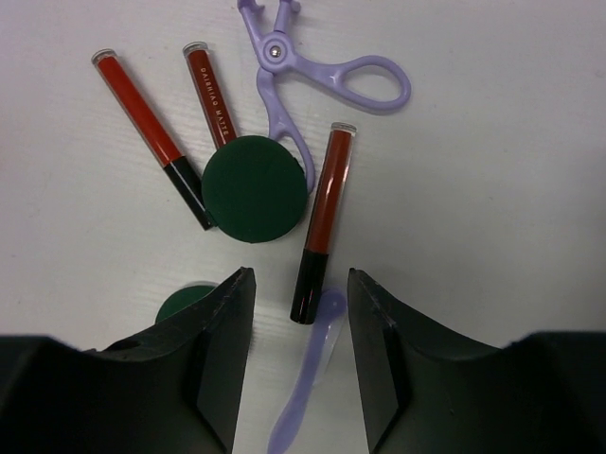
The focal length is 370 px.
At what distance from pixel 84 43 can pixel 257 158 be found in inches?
4.37

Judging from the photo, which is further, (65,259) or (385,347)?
(65,259)

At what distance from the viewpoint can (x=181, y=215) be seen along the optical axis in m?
0.20

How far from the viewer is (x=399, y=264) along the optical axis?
197 mm

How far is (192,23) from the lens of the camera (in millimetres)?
189

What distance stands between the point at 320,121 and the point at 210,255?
9.1 centimetres

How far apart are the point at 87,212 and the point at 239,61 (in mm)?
113

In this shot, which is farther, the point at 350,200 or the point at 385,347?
the point at 350,200

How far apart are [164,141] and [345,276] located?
116 mm

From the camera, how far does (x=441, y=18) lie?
18.7 cm

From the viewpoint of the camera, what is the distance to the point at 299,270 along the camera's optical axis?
0.631ft

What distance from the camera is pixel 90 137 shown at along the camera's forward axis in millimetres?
195

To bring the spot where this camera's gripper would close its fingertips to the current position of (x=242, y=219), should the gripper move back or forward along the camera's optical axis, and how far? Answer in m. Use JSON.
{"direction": "forward", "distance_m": 0.033}

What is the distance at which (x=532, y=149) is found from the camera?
19.1 cm

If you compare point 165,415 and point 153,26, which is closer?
point 165,415

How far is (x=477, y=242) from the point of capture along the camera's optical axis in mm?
195

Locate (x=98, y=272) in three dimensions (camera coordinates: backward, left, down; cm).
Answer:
(-20.1, 10.9, 2.6)

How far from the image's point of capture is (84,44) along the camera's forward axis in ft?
0.63

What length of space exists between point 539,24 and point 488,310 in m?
0.15

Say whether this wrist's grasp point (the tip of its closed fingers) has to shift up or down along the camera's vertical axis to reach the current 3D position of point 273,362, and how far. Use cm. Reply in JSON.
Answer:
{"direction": "down", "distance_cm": 5.4}

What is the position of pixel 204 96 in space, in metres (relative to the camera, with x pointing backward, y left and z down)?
(-0.184, 0.047, -0.064)

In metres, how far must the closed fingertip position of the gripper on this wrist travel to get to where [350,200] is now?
0.06

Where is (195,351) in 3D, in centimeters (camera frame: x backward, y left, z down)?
(-7.6, 2.1, 2.6)

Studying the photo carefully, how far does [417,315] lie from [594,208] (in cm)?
16.1

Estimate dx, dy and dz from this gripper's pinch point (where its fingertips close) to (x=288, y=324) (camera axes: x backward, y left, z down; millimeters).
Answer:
(-52, 6, 33)
